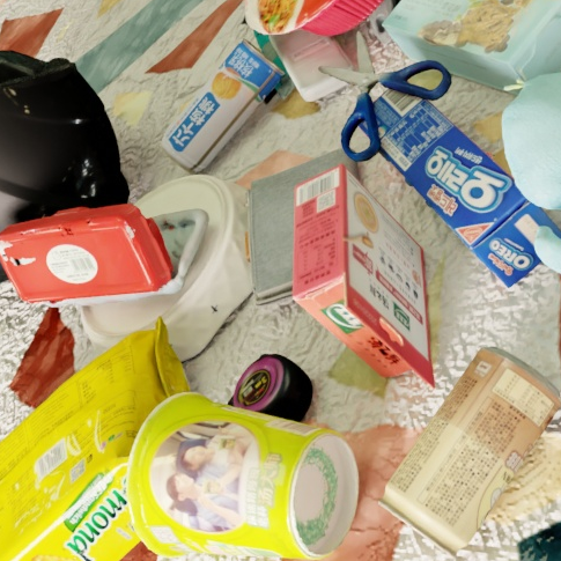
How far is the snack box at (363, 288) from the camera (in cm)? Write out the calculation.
Edge pixels: (299, 184), (434, 386)
Physical size ≈ 16.7 cm
Size in pixels = √((434 − 299)² + (386 − 184)²) = 243 px
Focal length ≈ 1060 px
Distance = focal length × physical size ÷ size in pixels = 1060 × 16.7 ÷ 243 = 72.8 cm
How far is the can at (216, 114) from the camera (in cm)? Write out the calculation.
Edge pixels: (266, 57), (179, 165)
Physical size ≈ 13.5 cm
Size in pixels = √((266 − 179)² + (165 − 57)²) = 139 px
Distance = focal length × physical size ÷ size in pixels = 1060 × 13.5 ÷ 139 = 102.9 cm
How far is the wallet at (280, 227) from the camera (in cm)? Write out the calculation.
Edge pixels: (342, 150), (256, 301)
Physical size ≈ 14.2 cm
Size in pixels = √((342 − 256)² + (301 − 150)²) = 174 px
Distance = focal length × physical size ÷ size in pixels = 1060 × 14.2 ÷ 174 = 86.5 cm
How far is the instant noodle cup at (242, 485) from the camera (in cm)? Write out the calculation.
Edge pixels: (125, 478), (359, 478)
Physical size ≈ 15.4 cm
Size in pixels = 359 − 125 = 234 px
Distance = focal length × physical size ÷ size in pixels = 1060 × 15.4 ÷ 234 = 69.8 cm
